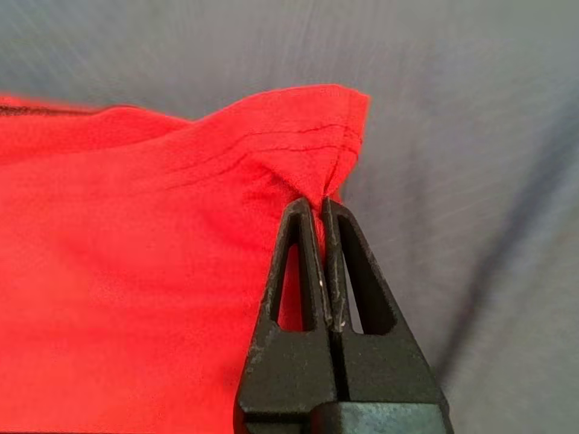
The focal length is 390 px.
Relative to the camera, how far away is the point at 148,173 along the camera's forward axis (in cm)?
14.4

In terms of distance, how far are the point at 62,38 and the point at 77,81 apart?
2.9 centimetres

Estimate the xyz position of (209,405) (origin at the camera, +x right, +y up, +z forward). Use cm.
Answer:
(-2.7, -6.2, 12.6)

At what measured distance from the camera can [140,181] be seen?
0.143m

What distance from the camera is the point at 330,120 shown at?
130 mm

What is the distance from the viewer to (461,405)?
144 mm

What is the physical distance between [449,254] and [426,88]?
0.078 m

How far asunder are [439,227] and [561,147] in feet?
0.208

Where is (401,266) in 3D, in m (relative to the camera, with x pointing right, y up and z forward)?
(0.047, -0.021, 0.163)

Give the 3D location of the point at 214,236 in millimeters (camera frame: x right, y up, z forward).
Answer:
(-27, -7, 139)

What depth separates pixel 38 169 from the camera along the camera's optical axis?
145 mm

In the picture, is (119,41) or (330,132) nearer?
(330,132)

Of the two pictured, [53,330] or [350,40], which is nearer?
[53,330]

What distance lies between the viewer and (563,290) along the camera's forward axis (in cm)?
15.6

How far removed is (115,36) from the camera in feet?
0.618

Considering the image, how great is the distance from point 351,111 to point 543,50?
118 millimetres

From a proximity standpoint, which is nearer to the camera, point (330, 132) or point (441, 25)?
point (330, 132)

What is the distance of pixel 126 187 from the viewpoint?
143 millimetres

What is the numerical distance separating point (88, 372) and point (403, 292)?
12.2 cm

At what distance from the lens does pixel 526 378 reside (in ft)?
0.485

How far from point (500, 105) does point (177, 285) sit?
160 millimetres
